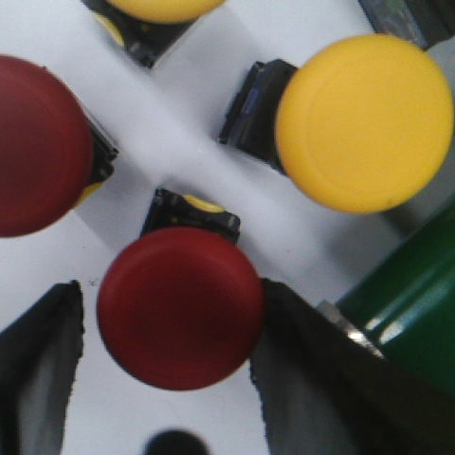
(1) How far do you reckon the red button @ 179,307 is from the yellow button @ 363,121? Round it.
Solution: about 6 centimeters
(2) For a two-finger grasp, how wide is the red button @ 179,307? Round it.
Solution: about 4 centimeters
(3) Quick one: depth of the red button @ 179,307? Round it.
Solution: about 10 centimeters
